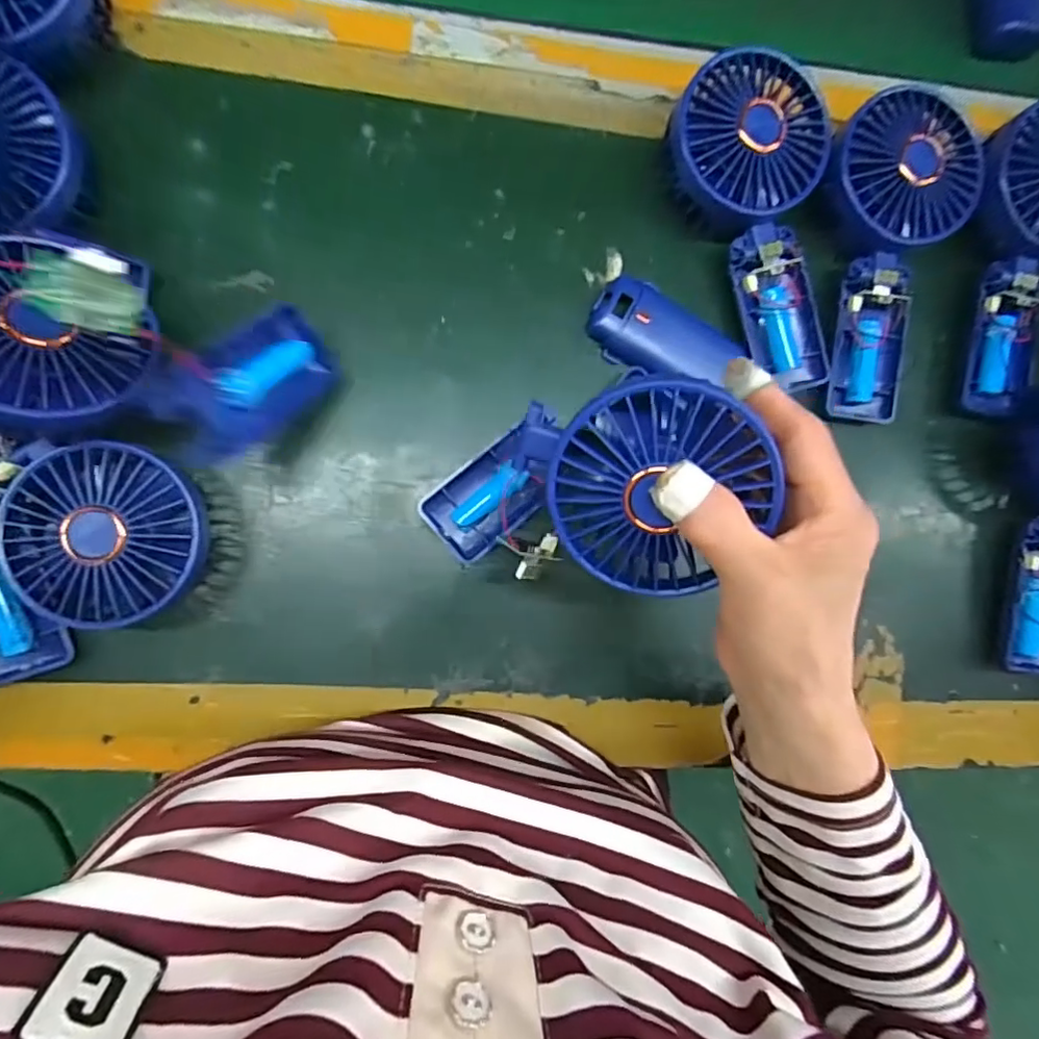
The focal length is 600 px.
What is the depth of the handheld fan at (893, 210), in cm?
35.4
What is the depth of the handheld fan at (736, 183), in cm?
34.6
